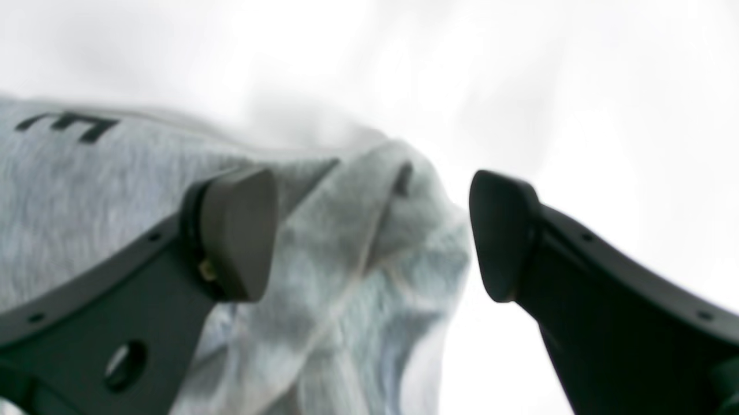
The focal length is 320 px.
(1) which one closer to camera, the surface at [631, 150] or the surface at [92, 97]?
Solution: the surface at [92, 97]
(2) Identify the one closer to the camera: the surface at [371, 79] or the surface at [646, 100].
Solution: the surface at [371, 79]
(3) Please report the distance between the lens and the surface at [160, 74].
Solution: about 153 millimeters
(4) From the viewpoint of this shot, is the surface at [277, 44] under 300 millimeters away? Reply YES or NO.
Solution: YES
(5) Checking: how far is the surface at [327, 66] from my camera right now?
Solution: about 164 millimeters
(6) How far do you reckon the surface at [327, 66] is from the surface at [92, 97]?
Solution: about 114 millimeters
